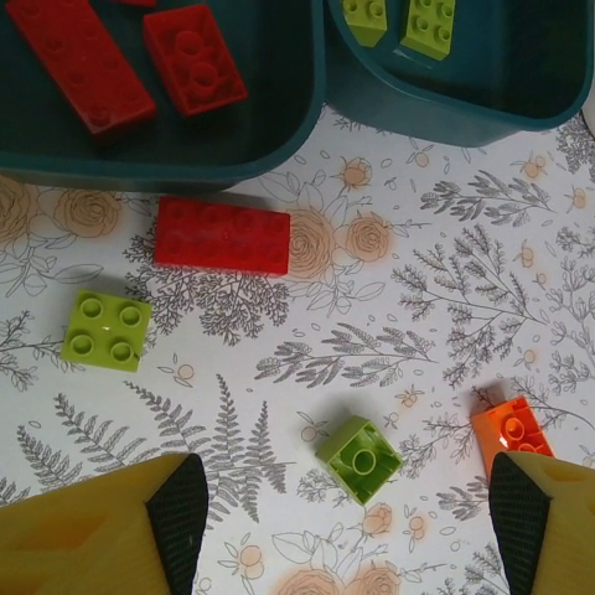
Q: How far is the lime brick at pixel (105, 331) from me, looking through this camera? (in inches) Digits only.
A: 8.3
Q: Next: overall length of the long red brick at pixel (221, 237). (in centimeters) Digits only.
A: 6.5
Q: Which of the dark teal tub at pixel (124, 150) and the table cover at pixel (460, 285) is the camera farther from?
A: table cover
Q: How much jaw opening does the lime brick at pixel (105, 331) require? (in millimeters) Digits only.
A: 32
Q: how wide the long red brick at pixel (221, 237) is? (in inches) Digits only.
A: 1.3
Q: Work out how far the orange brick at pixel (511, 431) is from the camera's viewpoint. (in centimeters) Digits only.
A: 29.1
